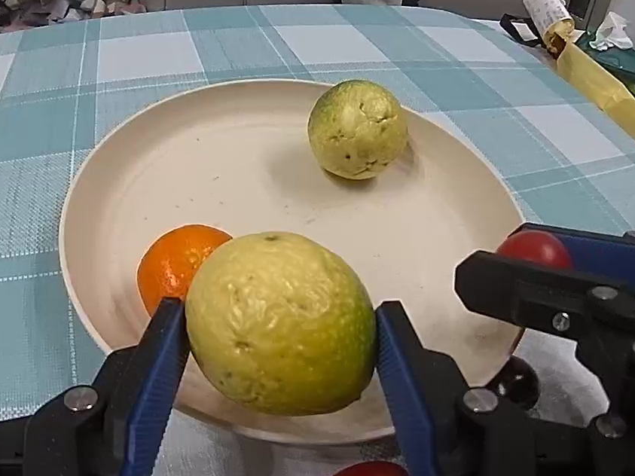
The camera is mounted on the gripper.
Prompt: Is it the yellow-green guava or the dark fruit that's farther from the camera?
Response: My answer is the yellow-green guava.

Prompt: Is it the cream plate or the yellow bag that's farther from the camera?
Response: My answer is the yellow bag.

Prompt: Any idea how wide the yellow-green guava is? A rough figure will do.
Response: Somewhere near 55mm.

